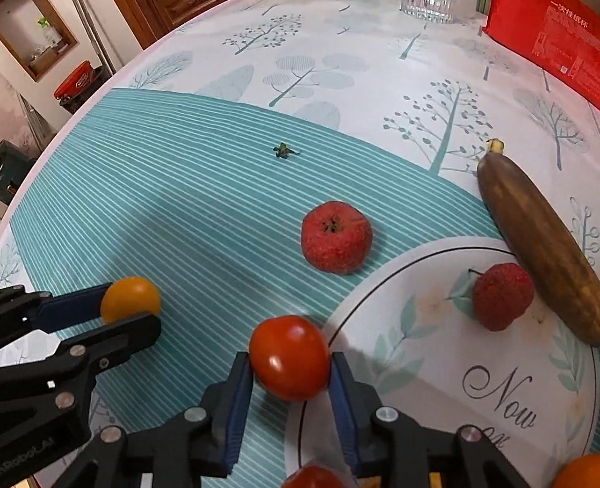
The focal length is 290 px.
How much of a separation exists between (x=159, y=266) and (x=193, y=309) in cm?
3.8

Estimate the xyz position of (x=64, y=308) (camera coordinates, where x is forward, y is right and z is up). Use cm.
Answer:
(10.9, -12.3, -2.8)

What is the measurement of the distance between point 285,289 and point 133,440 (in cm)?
9.8

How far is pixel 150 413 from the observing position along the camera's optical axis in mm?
120

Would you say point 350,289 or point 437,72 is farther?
point 437,72

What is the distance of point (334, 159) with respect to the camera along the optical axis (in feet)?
0.563

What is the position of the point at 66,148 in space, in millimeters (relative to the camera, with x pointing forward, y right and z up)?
(251, -281, 132)

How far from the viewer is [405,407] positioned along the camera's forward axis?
0.109m

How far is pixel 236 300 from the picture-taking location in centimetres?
14.2

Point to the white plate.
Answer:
(522,431)

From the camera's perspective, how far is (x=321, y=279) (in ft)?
0.462

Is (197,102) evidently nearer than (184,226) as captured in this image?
No

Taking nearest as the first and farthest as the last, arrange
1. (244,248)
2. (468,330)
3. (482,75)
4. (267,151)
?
(468,330), (244,248), (267,151), (482,75)

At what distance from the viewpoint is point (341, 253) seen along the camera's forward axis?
12.0 centimetres

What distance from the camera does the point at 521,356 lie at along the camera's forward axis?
0.357 feet

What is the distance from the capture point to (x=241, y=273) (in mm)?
147

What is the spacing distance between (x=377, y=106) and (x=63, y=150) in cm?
35.0

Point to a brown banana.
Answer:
(545, 249)

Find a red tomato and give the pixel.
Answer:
[289,358]

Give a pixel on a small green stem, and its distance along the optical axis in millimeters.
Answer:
[285,150], 177 millimeters

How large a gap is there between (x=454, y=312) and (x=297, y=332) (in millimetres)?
80

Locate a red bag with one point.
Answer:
[569,42]

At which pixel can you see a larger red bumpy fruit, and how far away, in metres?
(336,243), 0.119 metres
